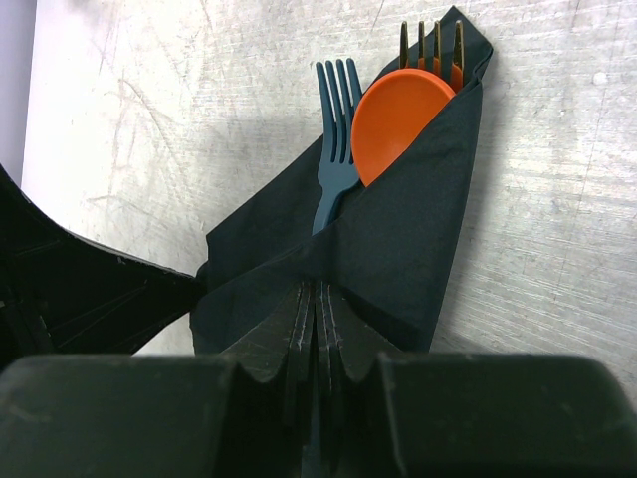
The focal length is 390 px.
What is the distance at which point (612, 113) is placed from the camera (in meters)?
0.100

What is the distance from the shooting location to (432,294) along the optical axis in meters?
0.124

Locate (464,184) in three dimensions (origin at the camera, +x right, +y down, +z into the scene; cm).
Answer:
(4.4, -1.6, 11.6)

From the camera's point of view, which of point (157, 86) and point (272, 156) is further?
point (157, 86)

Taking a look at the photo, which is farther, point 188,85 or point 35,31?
point 35,31

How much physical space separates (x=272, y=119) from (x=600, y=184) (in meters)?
0.135

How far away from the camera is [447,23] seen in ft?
0.418

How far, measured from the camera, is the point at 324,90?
0.154 metres

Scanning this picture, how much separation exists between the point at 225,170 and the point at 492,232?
14.2 cm

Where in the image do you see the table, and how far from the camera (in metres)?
(150,119), 0.273 metres

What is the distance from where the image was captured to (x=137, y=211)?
28.2 cm

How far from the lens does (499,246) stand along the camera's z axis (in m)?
0.117

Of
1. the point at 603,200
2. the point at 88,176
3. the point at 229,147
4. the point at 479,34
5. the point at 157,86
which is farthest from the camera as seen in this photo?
the point at 88,176

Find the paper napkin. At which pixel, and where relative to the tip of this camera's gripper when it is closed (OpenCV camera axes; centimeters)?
(418, 229), offset (3.5, -2.1, -2.5)

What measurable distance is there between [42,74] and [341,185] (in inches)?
19.52

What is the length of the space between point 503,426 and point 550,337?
0.095 metres

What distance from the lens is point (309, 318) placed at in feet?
0.354

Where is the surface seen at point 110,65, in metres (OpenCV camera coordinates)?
(-0.172, -0.144, 0.324)

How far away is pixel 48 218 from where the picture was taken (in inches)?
5.64
